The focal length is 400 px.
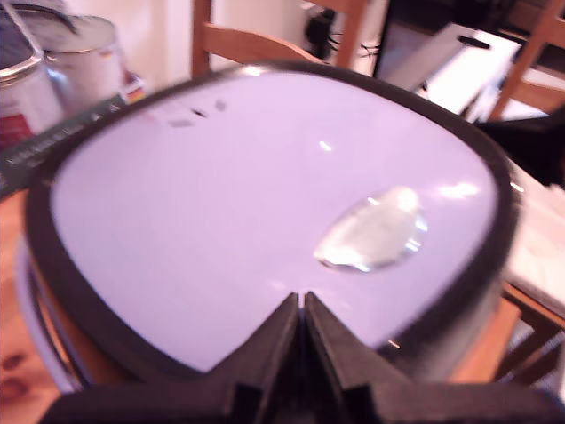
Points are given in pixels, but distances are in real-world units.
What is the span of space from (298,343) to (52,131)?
1.601 ft

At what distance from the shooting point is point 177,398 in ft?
0.18

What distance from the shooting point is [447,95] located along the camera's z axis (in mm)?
1384

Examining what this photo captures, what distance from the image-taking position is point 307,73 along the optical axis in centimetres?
29.1

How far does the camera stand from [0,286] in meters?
0.38

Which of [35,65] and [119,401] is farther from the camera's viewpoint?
[35,65]

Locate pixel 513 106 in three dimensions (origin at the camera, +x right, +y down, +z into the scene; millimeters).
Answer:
(574, -264, 1004)

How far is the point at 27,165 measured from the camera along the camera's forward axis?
1.562 ft

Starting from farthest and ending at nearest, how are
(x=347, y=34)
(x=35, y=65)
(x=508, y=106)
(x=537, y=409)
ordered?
1. (x=508, y=106)
2. (x=347, y=34)
3. (x=35, y=65)
4. (x=537, y=409)

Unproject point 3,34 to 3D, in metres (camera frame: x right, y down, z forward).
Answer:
(-0.317, -0.203, 0.457)

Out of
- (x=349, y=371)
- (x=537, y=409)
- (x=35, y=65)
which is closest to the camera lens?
(x=537, y=409)

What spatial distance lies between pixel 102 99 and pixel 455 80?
131.9 centimetres

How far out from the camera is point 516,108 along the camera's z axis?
3.284 ft

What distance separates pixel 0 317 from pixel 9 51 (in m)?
0.29

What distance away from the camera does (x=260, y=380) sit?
80mm

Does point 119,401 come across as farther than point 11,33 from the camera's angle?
No

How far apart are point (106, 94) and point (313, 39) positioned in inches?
35.34

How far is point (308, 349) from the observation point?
11.3 cm

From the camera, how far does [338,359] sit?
87 mm

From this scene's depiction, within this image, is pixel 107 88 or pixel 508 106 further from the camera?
pixel 508 106

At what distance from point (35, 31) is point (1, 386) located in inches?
16.03

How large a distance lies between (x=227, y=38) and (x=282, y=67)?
536 millimetres

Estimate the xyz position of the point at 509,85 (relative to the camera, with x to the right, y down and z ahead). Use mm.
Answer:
(539, -300, 957)
